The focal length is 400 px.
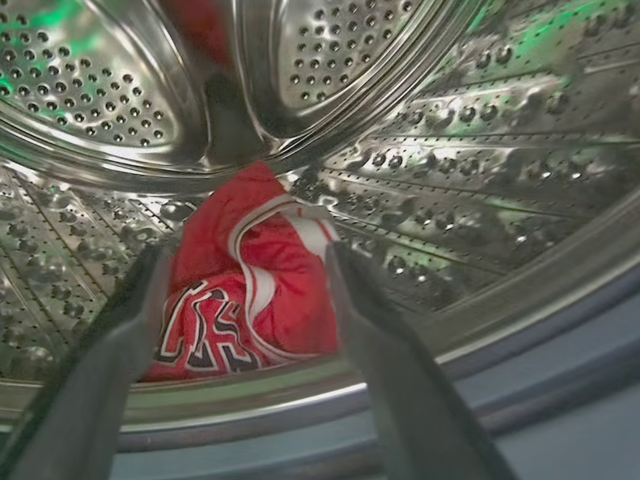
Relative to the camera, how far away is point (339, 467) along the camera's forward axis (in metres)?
0.153

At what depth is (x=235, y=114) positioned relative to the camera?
1.225 ft

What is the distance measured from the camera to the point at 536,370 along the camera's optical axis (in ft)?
0.493

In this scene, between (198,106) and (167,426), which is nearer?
(167,426)

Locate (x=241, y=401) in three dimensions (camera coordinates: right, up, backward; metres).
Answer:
(-0.033, -0.069, -0.168)

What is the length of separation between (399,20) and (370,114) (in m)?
0.082

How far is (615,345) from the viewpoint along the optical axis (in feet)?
0.461

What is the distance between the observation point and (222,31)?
0.323 metres

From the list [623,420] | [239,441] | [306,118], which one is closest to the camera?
[623,420]

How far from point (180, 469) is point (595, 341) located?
153mm

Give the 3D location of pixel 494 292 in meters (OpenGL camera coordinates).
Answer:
(0.072, -0.022, -0.180)

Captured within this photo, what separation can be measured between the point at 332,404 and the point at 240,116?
0.290m

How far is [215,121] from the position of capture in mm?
373

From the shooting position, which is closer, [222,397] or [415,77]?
[222,397]

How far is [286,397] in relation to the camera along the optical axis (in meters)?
0.169

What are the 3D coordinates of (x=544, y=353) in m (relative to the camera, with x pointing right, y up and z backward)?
(0.077, -0.039, -0.152)

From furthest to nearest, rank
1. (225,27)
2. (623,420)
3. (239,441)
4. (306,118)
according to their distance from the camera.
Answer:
1. (306,118)
2. (225,27)
3. (239,441)
4. (623,420)

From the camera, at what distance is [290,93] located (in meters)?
0.377

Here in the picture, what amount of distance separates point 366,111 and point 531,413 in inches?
11.95

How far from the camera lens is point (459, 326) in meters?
0.176

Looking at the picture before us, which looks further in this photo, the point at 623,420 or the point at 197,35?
the point at 197,35

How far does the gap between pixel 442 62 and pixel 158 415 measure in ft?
1.112

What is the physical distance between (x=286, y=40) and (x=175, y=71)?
10.2 cm
